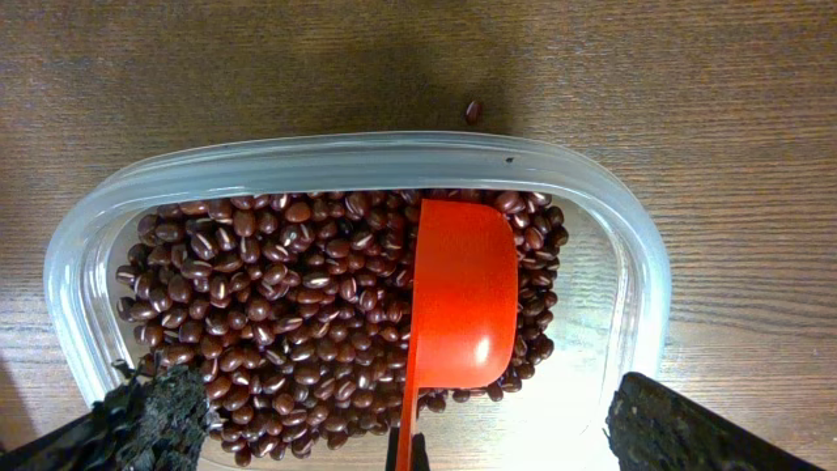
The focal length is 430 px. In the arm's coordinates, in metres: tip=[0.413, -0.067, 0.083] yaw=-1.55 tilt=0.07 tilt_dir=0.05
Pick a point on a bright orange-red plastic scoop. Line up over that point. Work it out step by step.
Bright orange-red plastic scoop: at (466, 254)
Going straight down, the gripper lands at: (414, 336)
Gap right in the image: about 0.014 m
Gap up in the image: about 0.020 m
Image right, in the arm's axes = (cos(yaw), sin(yaw)) = (cos(-1.55), sin(-1.55)) = (0.021, -1.000)
Image up, in the arm's axes = (-sin(yaw), cos(yaw)) = (1.000, 0.021)
Move = gap right * image right + gap up * image up = 0.014 * (0.021, -1.000) + 0.020 * (1.000, 0.021) = (0.020, -0.014) m
Goal = tip + move = (0.413, -0.067) + (0.020, -0.014) = (0.433, -0.081) m
Distance to move = sqrt(0.020^2 + (-0.014)^2) = 0.024 m
Lined up before moving (within 0.02 m)? 0.024 >= 0.02, so no
